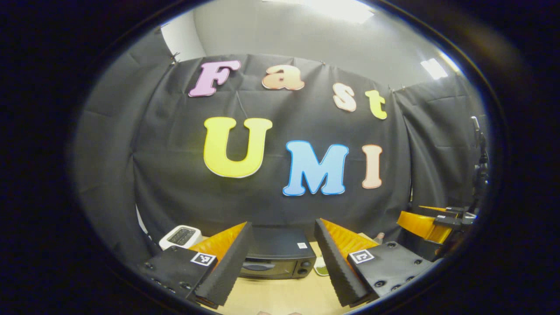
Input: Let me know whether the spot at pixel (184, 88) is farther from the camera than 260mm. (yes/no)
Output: yes
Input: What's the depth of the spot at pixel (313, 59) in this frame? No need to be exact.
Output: about 776mm
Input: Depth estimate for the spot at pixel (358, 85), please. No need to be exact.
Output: about 802mm
